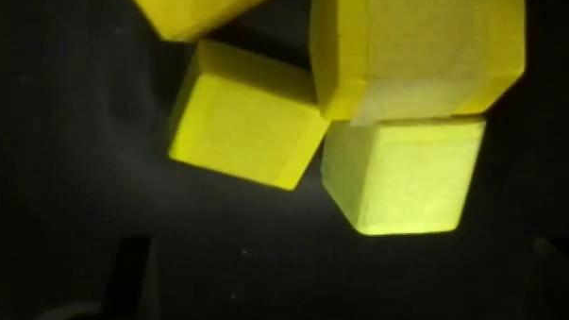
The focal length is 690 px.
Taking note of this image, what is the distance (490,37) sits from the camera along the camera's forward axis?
15.7 centimetres

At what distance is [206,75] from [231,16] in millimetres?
15

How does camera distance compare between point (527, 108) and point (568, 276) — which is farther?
point (527, 108)

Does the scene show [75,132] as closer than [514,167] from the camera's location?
Yes

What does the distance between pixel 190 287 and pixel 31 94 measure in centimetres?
7.5

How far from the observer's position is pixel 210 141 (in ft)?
0.575

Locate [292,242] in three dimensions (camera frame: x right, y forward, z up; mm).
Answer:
(2, 218, -26)

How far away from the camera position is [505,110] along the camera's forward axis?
0.199 meters

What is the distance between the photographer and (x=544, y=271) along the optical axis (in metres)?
0.158

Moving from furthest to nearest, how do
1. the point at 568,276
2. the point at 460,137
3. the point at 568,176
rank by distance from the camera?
the point at 568,176 → the point at 460,137 → the point at 568,276

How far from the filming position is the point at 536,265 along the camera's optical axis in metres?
0.163

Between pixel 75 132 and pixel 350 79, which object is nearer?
pixel 350 79

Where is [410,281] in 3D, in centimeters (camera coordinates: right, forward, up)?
(3.8, 21.3, -3.7)

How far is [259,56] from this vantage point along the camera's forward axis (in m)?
0.181

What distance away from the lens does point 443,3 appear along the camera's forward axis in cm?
15.3

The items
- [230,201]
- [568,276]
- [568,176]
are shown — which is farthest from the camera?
[230,201]

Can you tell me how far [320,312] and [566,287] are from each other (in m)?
0.082

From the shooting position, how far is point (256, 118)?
17.3cm

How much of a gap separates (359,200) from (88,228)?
0.237 ft

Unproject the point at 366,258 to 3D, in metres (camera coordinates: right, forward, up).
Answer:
(0.025, 0.218, -0.031)

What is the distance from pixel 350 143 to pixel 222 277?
60 mm

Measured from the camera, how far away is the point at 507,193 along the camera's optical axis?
0.202 m

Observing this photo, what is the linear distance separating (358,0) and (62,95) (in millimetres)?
76
